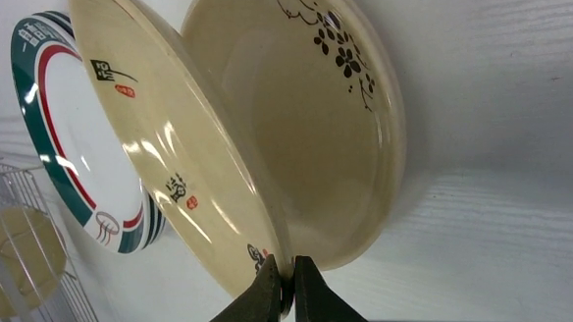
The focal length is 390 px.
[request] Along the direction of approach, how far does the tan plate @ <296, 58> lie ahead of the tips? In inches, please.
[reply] 3.6
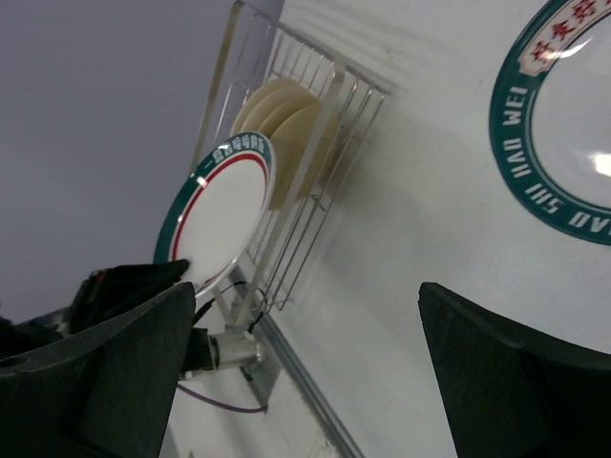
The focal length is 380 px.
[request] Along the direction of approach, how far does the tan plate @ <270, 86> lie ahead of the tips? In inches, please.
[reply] 13.9
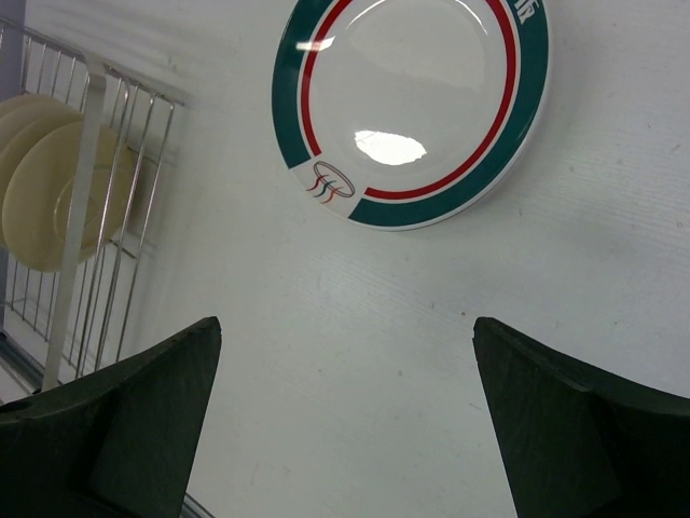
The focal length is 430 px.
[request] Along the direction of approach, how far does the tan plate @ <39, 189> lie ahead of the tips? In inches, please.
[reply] 7.6
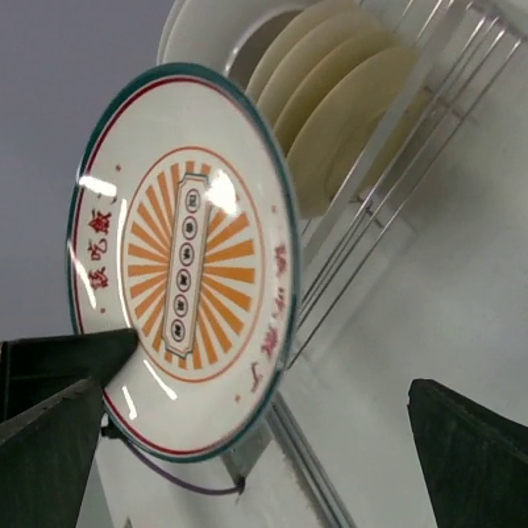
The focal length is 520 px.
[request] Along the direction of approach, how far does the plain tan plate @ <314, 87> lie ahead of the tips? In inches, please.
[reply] 10.4
